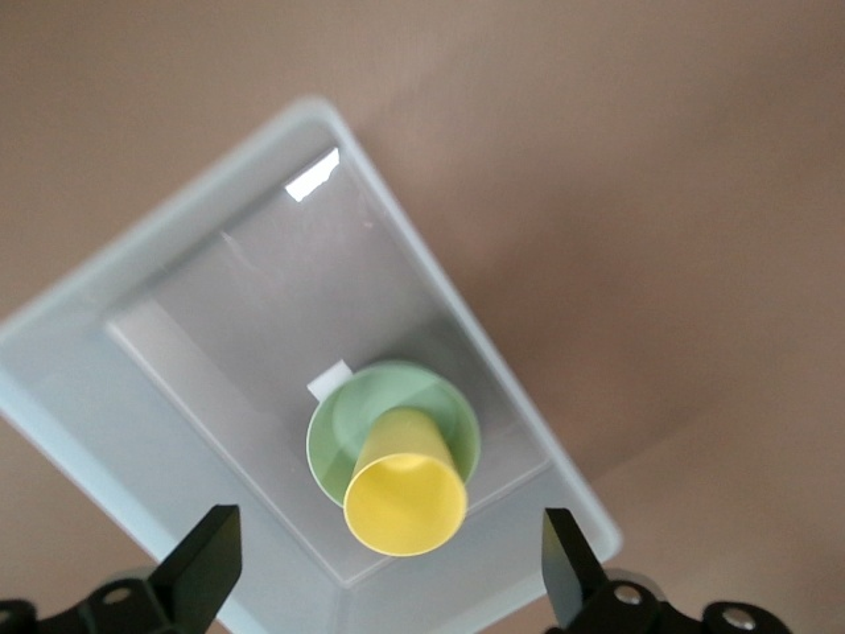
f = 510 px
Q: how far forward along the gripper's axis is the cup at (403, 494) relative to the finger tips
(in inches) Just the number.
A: 7.0
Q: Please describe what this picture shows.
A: A translucent plastic bin on a brown surface holds a yellow cup resting in a round green container beside a small white object, with two black gripper fingers visible at the lower edge.
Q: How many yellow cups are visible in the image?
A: One yellow cup.
